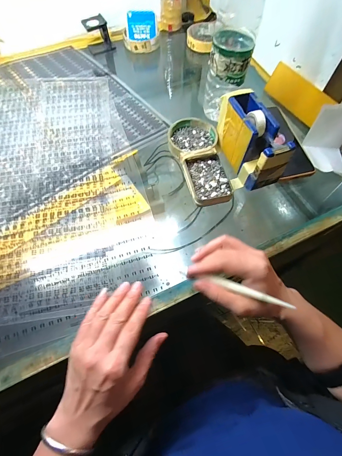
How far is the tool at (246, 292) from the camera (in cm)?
26.5
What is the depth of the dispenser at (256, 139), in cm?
35.0
